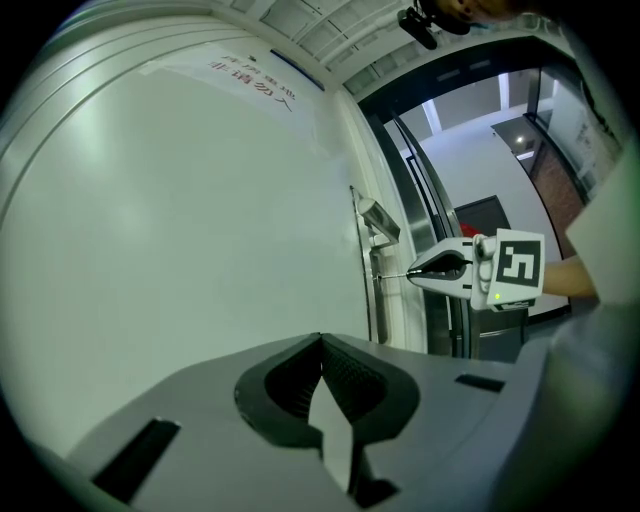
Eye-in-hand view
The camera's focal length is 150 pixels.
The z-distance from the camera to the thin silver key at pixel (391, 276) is 0.288 m.
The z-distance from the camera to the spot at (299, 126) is 0.233 m.
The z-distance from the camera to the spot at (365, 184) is 0.388 m.
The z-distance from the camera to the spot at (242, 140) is 0.139 m.
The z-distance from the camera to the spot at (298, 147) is 0.213 m.
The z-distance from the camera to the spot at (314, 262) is 0.177 m.
